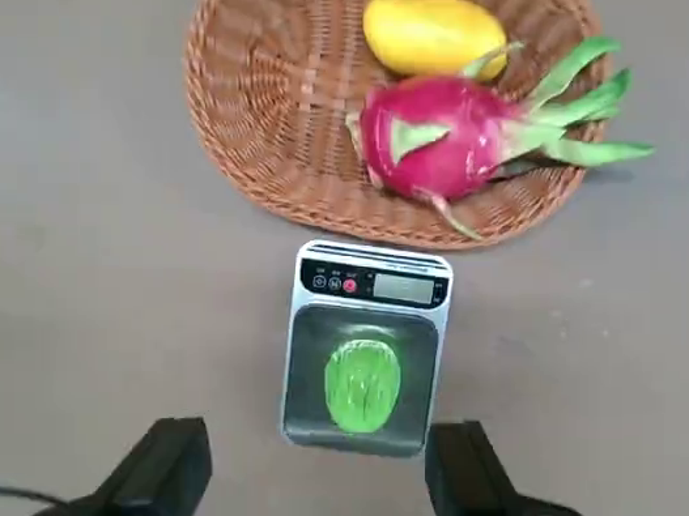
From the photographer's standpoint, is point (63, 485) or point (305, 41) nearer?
point (305, 41)

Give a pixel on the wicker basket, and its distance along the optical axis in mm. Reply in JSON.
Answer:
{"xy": [267, 110], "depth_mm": 476}

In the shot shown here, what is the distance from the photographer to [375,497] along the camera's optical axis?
0.518m

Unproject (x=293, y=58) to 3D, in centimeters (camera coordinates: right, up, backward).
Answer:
(-4.7, 18.3, -46.9)

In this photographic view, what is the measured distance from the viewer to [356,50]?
18.09 inches

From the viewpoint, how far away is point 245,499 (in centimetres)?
53.0

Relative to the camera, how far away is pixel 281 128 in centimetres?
47.7

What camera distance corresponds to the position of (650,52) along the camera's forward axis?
0.449 m

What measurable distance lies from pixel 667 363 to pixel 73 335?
1.957 ft

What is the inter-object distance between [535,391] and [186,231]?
14.95 inches

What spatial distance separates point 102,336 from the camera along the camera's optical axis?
20.56 inches

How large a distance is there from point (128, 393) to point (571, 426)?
1.492 ft

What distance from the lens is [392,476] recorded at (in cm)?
51.4

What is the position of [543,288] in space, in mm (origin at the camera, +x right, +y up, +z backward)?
(191, -29, -481)

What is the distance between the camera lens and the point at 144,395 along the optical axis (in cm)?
52.6

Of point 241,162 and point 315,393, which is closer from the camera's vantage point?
point 241,162

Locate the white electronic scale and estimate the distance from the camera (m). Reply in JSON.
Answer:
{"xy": [306, 384], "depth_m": 0.482}

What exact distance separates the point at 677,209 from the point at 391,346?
0.296 meters

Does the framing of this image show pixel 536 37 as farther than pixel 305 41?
No
